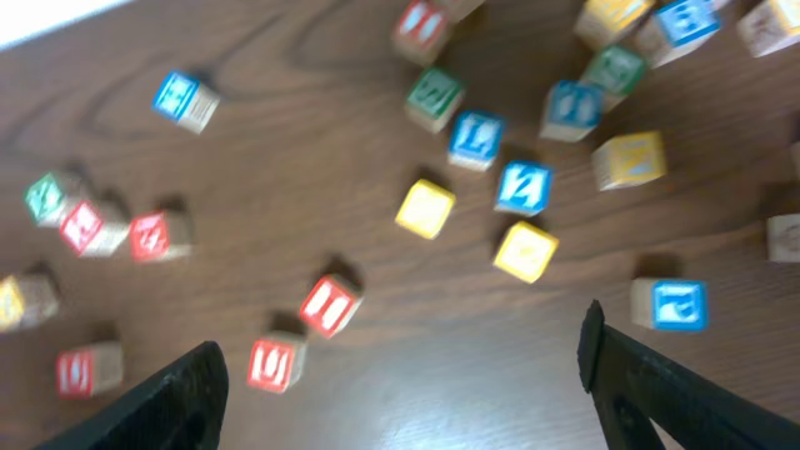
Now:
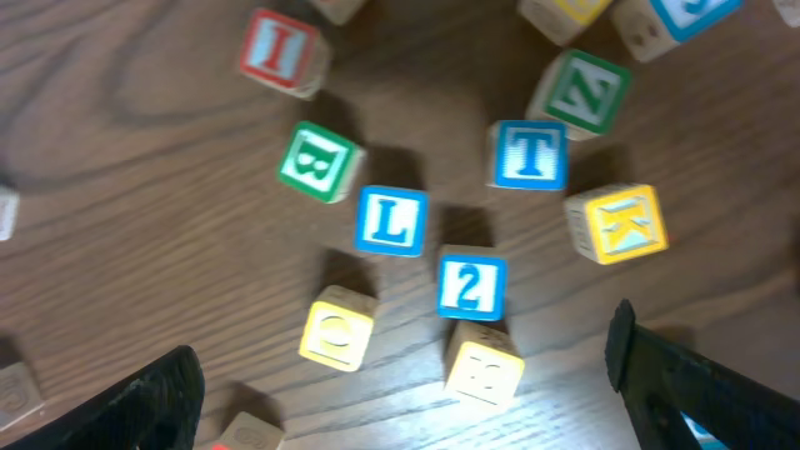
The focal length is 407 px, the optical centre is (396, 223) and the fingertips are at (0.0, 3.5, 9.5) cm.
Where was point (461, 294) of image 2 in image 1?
[515, 192]
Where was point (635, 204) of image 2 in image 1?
[645, 143]
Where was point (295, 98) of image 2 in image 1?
[418, 64]
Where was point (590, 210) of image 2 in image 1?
[611, 146]
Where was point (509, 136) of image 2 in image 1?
[564, 91]
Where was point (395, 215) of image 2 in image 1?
[479, 133]
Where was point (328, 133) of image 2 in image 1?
[443, 77]
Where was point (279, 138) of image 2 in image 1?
[403, 88]
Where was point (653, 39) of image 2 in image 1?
[659, 50]
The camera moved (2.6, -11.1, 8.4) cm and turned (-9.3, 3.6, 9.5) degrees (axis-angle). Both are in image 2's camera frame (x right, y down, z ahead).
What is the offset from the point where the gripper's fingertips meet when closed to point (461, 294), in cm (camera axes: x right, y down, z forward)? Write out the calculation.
Same point in image 1: (515, 192)
Lens distortion: small
With the camera's turn undone = (515, 192) rotated by (9.3, -3.6, -9.5) degrees = (479, 108)
Parallax in y = 108 - 294 = -186 px
Pixels from centre = 108 - 223 = -115 px
Depth = (focal length * move down - pixels from centre * move ahead) / parallax = (407 * (-11.1) - (-115) * 8.4) / (-186) = (-4517.7 - (-966)) / (-186) = -3551.7 / (-186) = 19.1 cm
Right of the camera = (x - centre x) * depth / focal length = (461 - 396) * 19.1 / 407 = 3.1 cm
Down from the camera = (y - centre y) * depth / focal length = (294 - 223) * 19.1 / 407 = 3.3 cm
From the fingertips = (right, down, depth) - fingertips = (3.1, 3.3, 19.1) - (0.0, 3.5, 9.5) = (3.1, -0.2, 9.6) cm
Would closing now pinch that exact spot? no
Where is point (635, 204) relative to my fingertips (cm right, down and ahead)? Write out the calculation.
Same point in image 1: (645, 143)
Lens distortion: small
With the camera's turn undone = (645, 143) rotated by (9.3, -3.6, -9.5) degrees = (601, 36)
Parallax in y = 36 - 204 = -168 px
Pixels from centre = 36 - 223 = -187 px
Depth = (focal length * move down - pixels from centre * move ahead) / parallax = (407 * (-11.1) - (-187) * 8.4) / (-168) = (-4517.7 - (-1570.8)) / (-168) = -2946.9 / (-168) = 17.5 cm
Right of the camera ≈ 10.4 cm
Down from the camera ≈ -0.8 cm
From the fingertips = (right, down, depth) - fingertips = (10.4, -0.8, 17.5) - (0.0, 3.5, 9.5) = (10.4, -4.3, 8.0) cm
Would closing now pinch that exact spot? no
